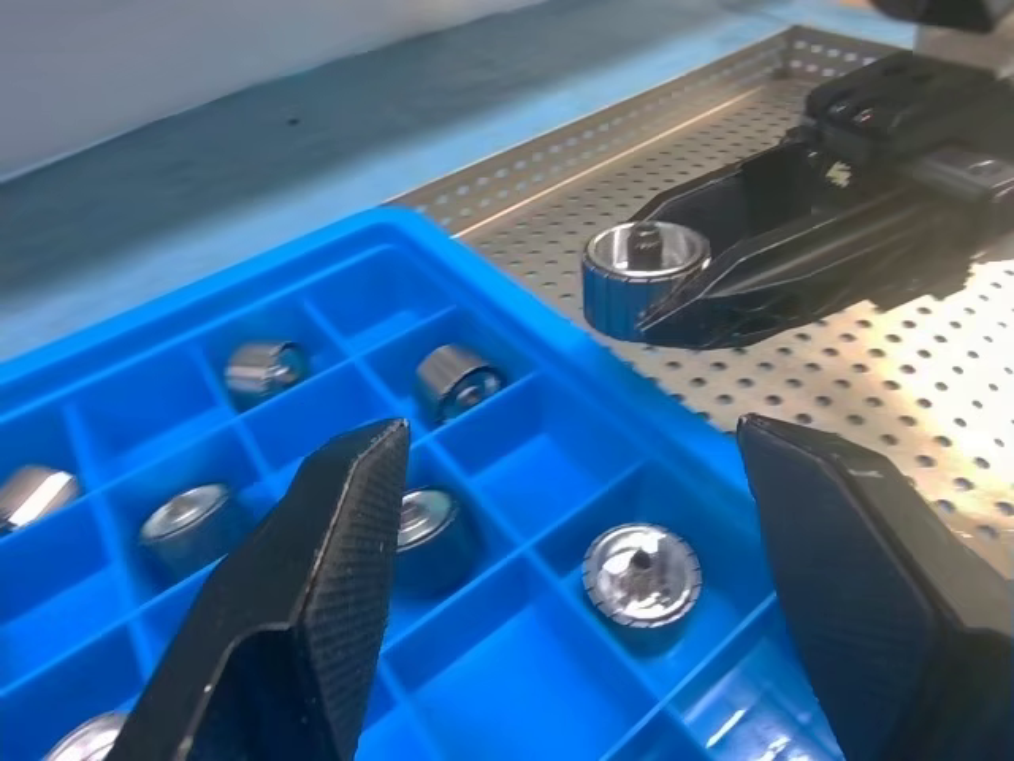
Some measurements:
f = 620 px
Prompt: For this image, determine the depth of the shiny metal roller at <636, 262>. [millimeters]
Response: 167 mm

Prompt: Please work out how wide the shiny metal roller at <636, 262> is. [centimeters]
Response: 3.6 cm

